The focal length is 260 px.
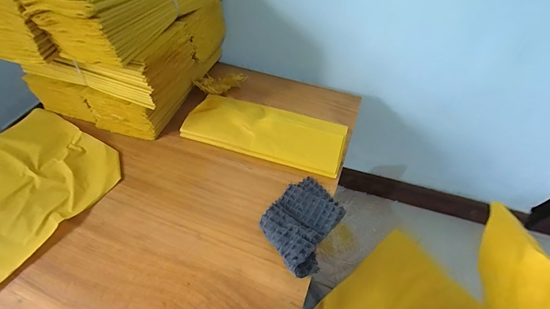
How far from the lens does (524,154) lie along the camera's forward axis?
0.718m

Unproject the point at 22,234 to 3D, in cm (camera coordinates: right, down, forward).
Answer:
(-38.9, 12.4, 40.1)

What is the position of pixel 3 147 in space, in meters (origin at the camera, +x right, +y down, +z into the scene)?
(-0.523, -0.013, 0.501)

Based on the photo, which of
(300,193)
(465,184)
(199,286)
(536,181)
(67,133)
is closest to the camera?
(199,286)

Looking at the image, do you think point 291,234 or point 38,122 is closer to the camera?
point 291,234

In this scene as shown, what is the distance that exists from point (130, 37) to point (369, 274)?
69.1 centimetres

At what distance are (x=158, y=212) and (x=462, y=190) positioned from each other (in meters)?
0.896

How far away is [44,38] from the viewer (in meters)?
0.413

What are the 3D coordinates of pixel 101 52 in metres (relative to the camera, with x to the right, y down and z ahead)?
(-0.262, -0.154, 0.394)

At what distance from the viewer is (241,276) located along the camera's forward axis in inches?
14.69

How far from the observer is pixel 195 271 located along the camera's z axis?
1.229 ft

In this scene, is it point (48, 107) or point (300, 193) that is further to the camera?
point (48, 107)

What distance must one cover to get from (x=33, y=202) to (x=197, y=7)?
45.6 centimetres

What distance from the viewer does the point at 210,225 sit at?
421 mm

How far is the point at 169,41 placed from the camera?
456 millimetres

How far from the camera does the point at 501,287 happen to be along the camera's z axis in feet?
1.382

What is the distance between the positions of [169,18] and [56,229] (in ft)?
1.287

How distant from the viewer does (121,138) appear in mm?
533

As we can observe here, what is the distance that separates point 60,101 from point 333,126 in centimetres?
57.6

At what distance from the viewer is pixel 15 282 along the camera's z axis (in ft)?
1.185

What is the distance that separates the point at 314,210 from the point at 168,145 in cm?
30.9

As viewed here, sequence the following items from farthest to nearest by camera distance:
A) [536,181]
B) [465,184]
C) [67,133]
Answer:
[465,184]
[536,181]
[67,133]

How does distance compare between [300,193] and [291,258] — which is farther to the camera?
[300,193]
